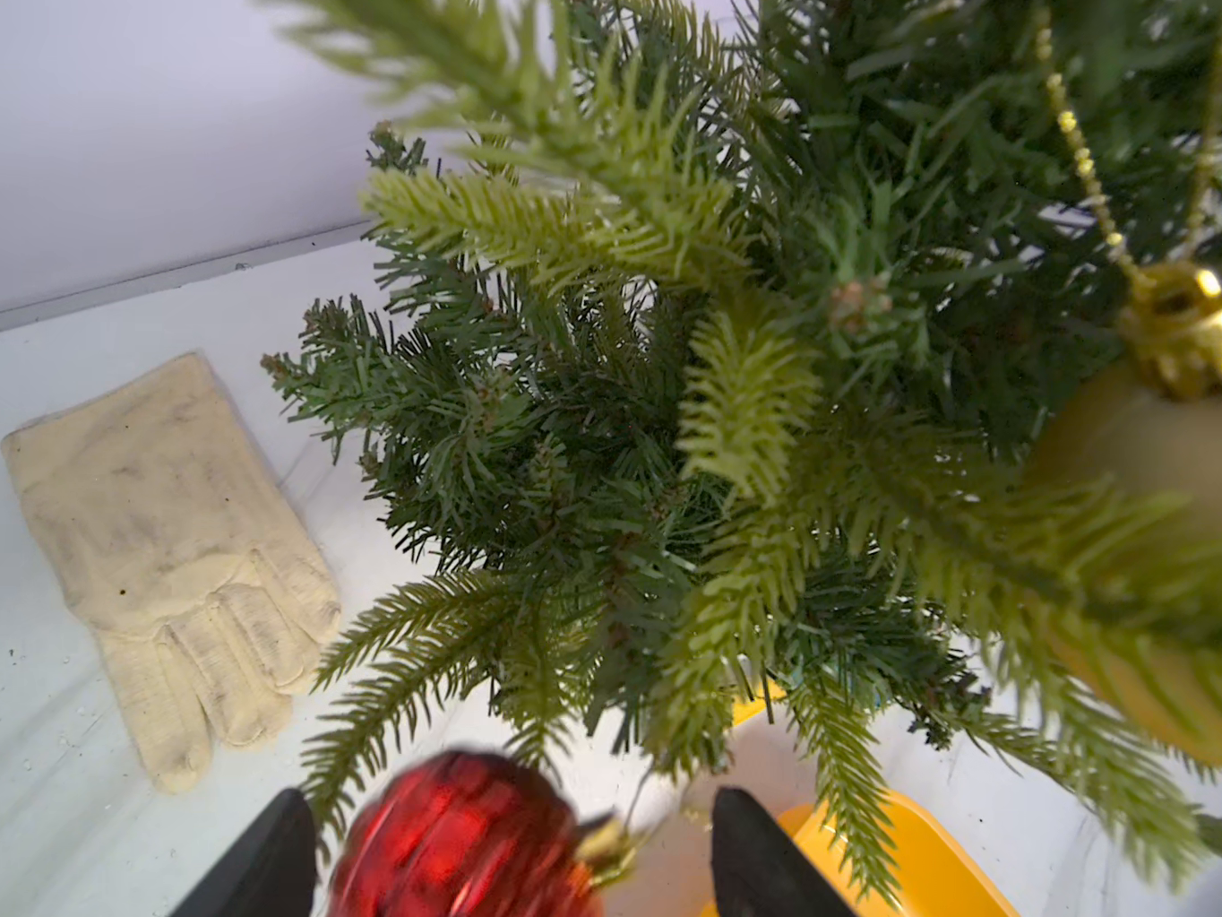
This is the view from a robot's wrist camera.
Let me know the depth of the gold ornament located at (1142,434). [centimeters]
7.3 cm
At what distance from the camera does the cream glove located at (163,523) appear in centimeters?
38.7 cm
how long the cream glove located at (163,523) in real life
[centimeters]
24.6 cm
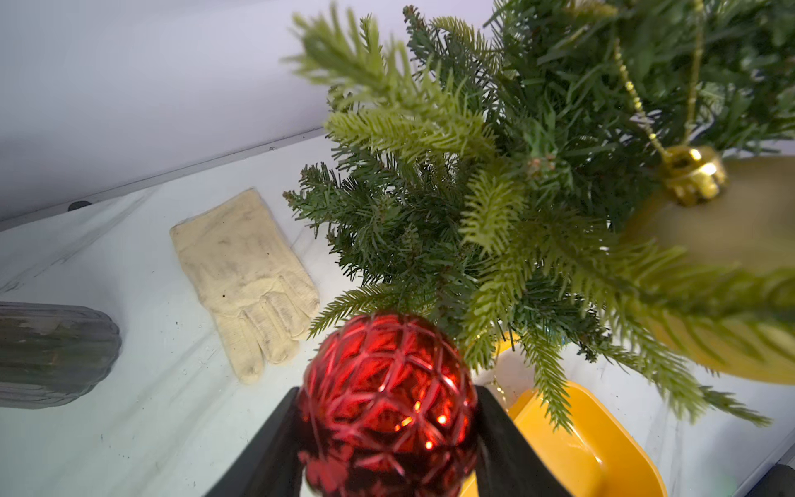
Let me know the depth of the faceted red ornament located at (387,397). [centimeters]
6.8 cm
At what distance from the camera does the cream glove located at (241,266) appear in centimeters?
40.1 cm
